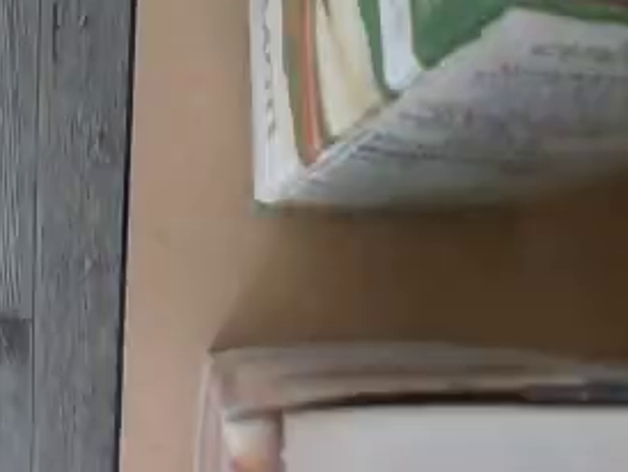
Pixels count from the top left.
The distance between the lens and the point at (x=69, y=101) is 0.404 metres.
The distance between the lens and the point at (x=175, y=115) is 0.327 metres.
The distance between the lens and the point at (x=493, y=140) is 0.204 metres.
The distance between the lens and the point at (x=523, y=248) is 0.331 metres.
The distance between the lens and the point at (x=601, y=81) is 0.158 metres.
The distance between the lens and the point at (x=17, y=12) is 0.404 metres.
